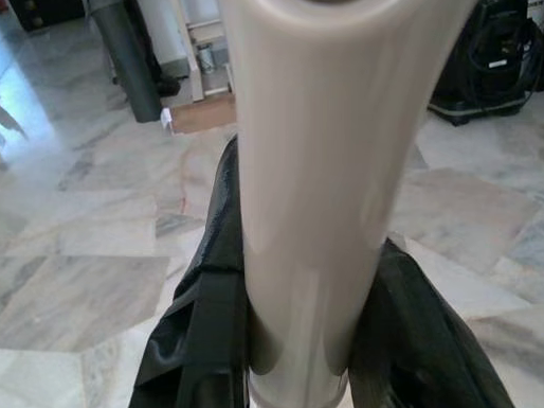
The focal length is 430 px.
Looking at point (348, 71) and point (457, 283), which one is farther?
point (457, 283)

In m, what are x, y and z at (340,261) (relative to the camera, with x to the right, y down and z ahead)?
(0.010, 0.008, 0.062)

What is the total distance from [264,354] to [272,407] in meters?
0.024

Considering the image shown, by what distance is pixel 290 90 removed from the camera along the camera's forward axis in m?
0.061

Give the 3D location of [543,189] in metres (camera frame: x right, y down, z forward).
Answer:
(0.697, -0.038, 1.119)

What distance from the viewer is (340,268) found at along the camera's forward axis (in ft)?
0.206

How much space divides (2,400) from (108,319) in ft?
0.842

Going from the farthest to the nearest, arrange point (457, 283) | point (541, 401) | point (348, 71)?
point (457, 283) → point (541, 401) → point (348, 71)

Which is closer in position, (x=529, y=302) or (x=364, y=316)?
(x=364, y=316)

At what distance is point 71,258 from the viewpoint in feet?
3.911

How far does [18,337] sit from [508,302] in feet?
3.616

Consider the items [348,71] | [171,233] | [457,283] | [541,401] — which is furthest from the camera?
[171,233]

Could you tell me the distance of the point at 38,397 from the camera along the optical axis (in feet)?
2.886

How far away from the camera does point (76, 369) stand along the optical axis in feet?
3.006

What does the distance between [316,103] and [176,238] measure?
3.799 feet

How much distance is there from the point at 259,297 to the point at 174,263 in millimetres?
1085

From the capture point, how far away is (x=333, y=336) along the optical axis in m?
0.073

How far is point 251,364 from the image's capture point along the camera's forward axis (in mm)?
80

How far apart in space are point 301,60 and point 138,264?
1145 millimetres

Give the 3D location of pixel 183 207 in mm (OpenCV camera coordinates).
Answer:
(-263, 10, 1284)

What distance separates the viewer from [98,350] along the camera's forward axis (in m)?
0.945

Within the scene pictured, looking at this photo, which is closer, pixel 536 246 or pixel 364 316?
pixel 364 316

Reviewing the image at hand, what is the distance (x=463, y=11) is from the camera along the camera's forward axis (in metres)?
0.063
